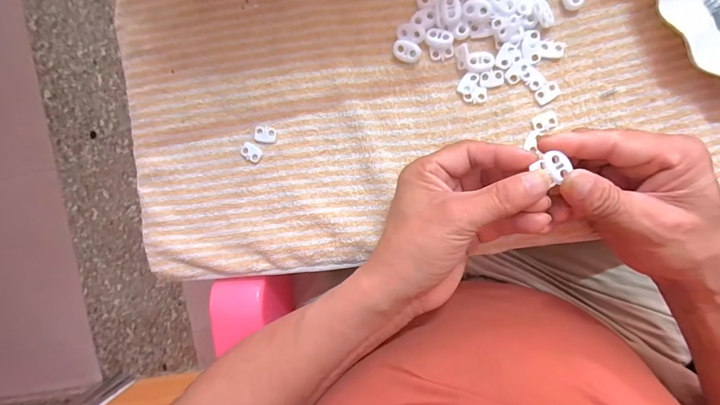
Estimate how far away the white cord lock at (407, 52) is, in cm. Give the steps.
Edge pixels: (392, 51), (421, 51)
Physical size ~ 2.3 cm
Size in pixels = 421 - 392 = 29 px
Focal length ~ 370 px
Depth = focal length * physical size / size in pixels = 370 * 2.3 / 29 = 29.3 cm
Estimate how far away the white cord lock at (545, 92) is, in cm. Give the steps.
Edge pixels: (536, 101), (558, 85)
Physical size ~ 2.1 cm
Size in pixels = sqrt((558 - 536)**2 + (101 - 85)**2) = 27 px
Depth = focal length * physical size / size in pixels = 370 * 2.1 / 27 = 28.8 cm
